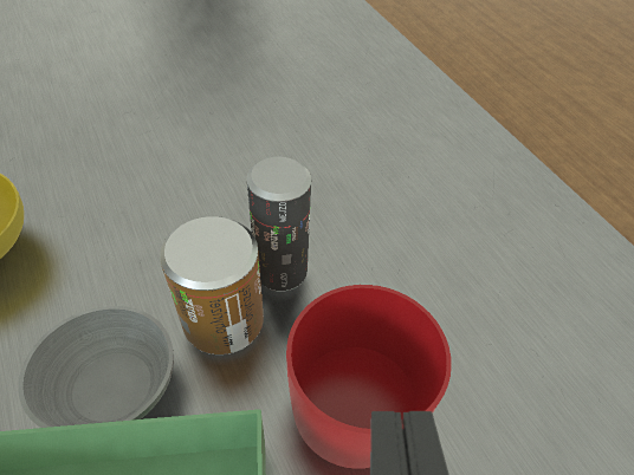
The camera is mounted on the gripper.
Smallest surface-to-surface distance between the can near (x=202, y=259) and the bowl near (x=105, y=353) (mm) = 15
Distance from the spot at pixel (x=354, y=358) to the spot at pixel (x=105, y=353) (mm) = 219
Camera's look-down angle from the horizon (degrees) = 49
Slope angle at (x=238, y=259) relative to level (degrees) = 0
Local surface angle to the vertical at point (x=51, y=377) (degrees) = 35
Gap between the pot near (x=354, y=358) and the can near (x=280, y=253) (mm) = 72
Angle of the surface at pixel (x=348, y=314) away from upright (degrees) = 3
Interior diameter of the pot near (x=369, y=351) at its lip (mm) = 113
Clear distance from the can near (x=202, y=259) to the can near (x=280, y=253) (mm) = 16
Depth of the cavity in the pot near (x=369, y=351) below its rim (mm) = 90
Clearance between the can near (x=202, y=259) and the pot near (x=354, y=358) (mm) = 50
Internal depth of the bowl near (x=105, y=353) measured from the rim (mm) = 38
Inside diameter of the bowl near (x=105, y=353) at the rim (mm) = 105
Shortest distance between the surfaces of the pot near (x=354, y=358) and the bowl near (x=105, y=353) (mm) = 93
